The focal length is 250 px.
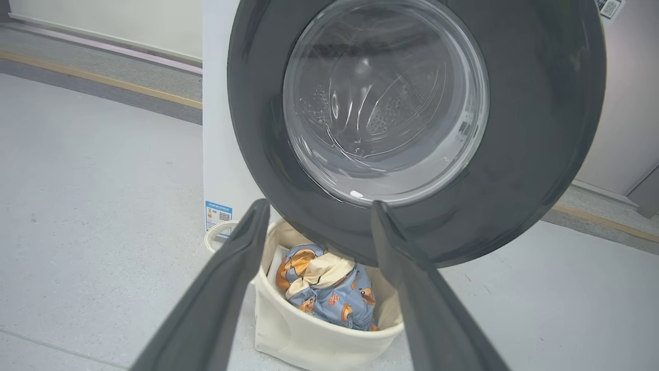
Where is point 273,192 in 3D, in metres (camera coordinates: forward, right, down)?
(0.488, -0.108, 0.027)

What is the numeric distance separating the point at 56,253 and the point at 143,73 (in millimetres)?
948

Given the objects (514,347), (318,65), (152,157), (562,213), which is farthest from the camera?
(562,213)

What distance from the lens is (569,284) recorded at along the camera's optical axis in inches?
36.37

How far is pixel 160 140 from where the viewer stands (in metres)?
1.015

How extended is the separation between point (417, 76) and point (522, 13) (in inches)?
6.28

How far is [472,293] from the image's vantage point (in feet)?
2.533

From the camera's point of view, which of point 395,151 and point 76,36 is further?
point 76,36

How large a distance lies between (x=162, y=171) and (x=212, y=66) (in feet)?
2.006

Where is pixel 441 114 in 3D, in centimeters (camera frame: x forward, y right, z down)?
(45.7, 20.4, -11.8)

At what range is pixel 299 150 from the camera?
1.647 feet

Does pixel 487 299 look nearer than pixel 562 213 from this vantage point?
Yes

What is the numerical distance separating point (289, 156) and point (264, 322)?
12.04 inches

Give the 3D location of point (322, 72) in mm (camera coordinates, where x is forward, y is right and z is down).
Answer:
(442, -13, -188)

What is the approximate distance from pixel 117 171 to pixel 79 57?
766 millimetres

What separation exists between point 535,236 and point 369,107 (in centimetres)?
116.2

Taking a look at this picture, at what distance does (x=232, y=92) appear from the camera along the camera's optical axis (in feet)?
1.391

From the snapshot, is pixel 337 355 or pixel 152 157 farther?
pixel 152 157

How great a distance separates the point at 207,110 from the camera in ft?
1.573

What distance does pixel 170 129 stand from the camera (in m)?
1.101

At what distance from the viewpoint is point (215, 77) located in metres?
0.440

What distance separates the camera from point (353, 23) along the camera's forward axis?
39.2cm

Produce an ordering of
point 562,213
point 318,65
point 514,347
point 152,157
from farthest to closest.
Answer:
point 562,213 > point 152,157 > point 514,347 > point 318,65
